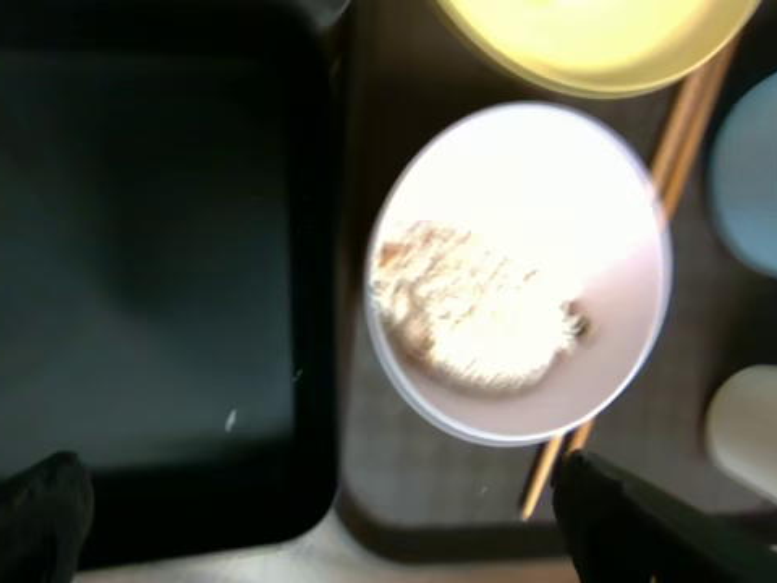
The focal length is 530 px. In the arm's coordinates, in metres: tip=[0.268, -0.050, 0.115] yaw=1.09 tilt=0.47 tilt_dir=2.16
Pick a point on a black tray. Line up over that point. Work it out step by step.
Black tray: at (68, 175)
Going straight down, the gripper lands at: (245, 359)
Gap right in the image ≈ -0.067 m
Gap up in the image ≈ 0.071 m
Image right, in the arm's axes = (cos(yaw), sin(yaw)) = (cos(1.09), sin(1.09)) = (0.462, 0.887)
Image up, in the arm's axes = (-sin(yaw), cos(yaw)) = (-0.887, 0.462)
Move = gap right × image right + gap up × image up = -0.067 × (0.462, 0.887) + 0.071 × (-0.887, 0.462) = (-0.094, -0.027) m
Goal = tip + move = (0.268, -0.050) + (-0.094, -0.027) = (0.174, -0.077) m
Distance to move = √((-0.094)² + (-0.027)²) = 0.098 m
Lined up already (within 0.02 m)? 0.098 ≥ 0.02, so no
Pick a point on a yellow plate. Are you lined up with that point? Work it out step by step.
Yellow plate: at (591, 47)
Going straight down, the gripper lands at: (245, 359)
Gap right in the image ≈ 0.152 m
Gap up in the image ≈ 0.138 m
Image right, in the arm's axes = (cos(yaw), sin(yaw)) = (cos(1.09), sin(1.09)) = (0.462, 0.887)
Image up, in the arm's axes = (-sin(yaw), cos(yaw)) = (-0.887, 0.462)
Move = gap right × image right + gap up × image up = 0.152 × (0.462, 0.887) + 0.138 × (-0.887, 0.462) = (-0.052, 0.199) m
Goal = tip + move = (0.268, -0.050) + (-0.052, 0.199) = (0.216, 0.149) m
Distance to move = √((-0.052)² + 0.199²) = 0.206 m
Lined up (within 0.02 m)? 0.206 ≥ 0.02, so no
